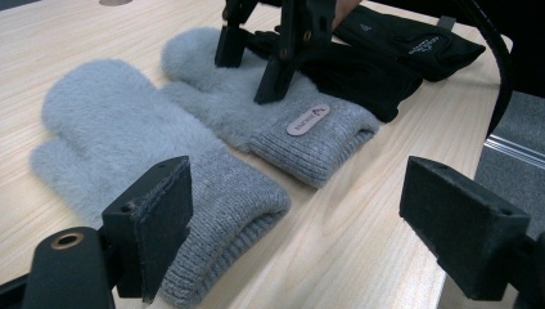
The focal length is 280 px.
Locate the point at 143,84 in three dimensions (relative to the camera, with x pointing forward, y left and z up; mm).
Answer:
(229, 106, 57)

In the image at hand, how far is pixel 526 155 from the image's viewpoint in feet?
3.490

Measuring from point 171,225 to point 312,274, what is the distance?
4.01 inches

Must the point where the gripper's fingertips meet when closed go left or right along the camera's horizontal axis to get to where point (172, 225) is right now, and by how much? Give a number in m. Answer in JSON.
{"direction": "left", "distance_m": 0.040}

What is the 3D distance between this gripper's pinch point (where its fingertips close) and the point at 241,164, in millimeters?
71

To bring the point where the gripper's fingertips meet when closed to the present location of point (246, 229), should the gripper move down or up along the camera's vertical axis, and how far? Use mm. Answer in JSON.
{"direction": "down", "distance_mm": 36}

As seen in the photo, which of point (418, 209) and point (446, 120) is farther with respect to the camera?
point (446, 120)

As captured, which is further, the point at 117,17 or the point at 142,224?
the point at 117,17

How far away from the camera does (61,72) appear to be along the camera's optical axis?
0.289m

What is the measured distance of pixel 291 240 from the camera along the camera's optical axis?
0.554 ft

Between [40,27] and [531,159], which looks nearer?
[40,27]

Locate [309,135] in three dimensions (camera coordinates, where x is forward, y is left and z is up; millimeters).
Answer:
(182, -25, 12)

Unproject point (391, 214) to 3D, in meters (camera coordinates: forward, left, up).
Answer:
(0.182, -0.079, -0.040)

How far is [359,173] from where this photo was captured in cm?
20.4

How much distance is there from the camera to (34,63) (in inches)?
11.79

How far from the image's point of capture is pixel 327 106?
0.660ft

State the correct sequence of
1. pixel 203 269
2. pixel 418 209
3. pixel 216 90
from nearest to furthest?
pixel 418 209 < pixel 203 269 < pixel 216 90

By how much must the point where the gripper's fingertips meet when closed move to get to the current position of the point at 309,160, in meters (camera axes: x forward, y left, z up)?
(0.061, -0.013, 0.003)

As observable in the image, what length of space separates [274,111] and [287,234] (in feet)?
0.299

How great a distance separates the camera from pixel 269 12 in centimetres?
40.4

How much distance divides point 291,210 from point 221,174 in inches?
2.05

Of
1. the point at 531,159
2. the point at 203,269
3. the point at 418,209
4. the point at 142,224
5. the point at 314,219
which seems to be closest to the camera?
the point at 142,224

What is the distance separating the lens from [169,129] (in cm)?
19.5

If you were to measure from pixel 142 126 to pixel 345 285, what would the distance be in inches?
6.53

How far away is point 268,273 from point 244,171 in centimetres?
6.0

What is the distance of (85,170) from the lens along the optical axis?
0.579 ft

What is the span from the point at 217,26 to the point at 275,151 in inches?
10.29
